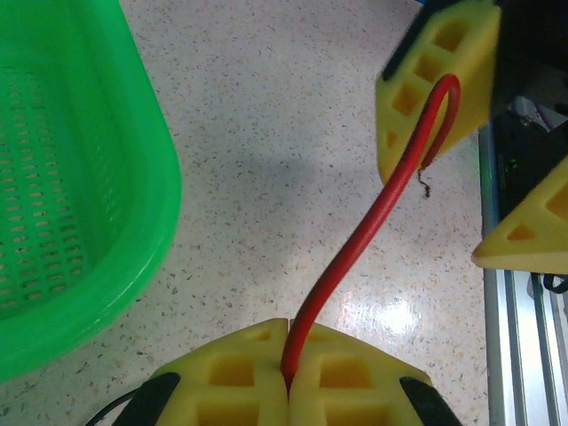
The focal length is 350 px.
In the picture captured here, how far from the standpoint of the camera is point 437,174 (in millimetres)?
329

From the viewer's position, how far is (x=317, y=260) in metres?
0.25

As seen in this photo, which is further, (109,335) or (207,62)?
(207,62)

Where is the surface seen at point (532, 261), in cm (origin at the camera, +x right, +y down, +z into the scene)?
(7.0, 1.4, 9.6)

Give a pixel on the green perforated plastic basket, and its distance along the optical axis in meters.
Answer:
[134, 231], 0.124 meters

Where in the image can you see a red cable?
(355,249)

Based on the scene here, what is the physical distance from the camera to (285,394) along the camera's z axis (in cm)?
5.8

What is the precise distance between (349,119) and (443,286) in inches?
6.62

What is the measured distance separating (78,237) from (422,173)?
283 mm

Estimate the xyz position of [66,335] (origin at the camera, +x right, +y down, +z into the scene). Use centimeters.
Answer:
(-6.5, 3.7, 10.2)

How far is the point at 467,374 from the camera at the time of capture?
243 mm

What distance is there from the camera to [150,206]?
129 millimetres

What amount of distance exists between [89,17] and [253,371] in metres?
0.18

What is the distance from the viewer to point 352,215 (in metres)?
0.28

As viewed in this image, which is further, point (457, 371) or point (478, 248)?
point (457, 371)

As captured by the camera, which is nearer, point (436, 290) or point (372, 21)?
point (436, 290)

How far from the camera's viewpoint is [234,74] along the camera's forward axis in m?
0.31

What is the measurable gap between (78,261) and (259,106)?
0.605ft

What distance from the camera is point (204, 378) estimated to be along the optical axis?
65mm
